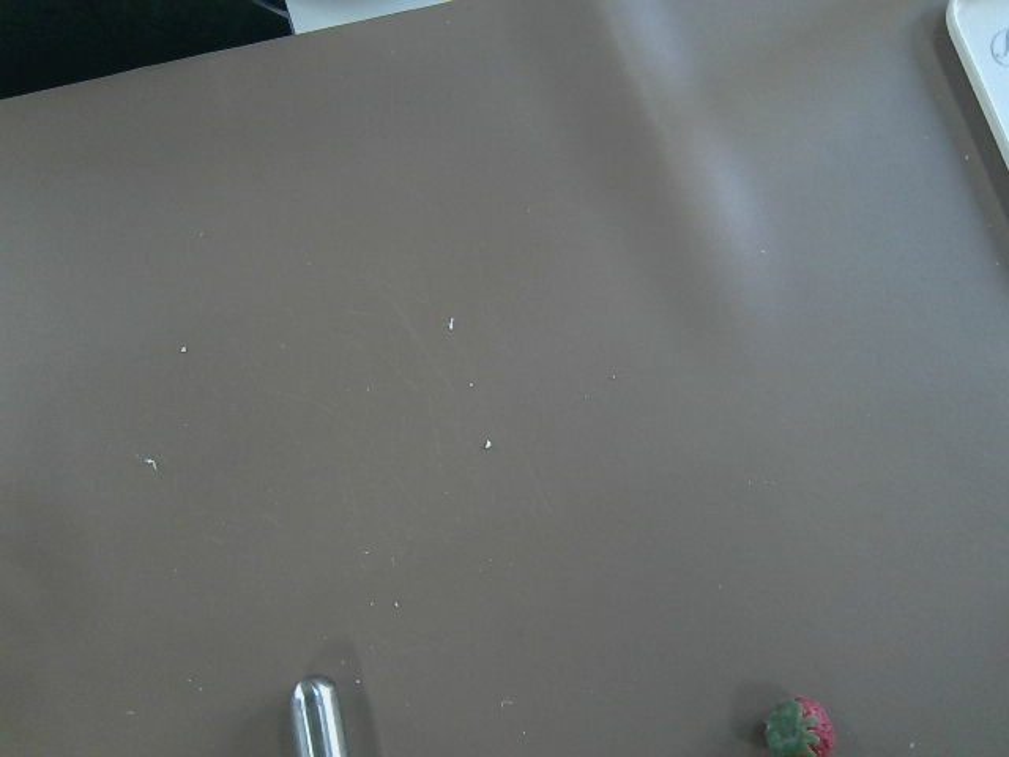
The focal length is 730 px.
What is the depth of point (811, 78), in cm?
46.8
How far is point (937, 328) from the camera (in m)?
0.437
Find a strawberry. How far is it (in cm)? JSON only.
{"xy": [800, 732], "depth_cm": 35.7}
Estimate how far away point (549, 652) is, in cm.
38.2
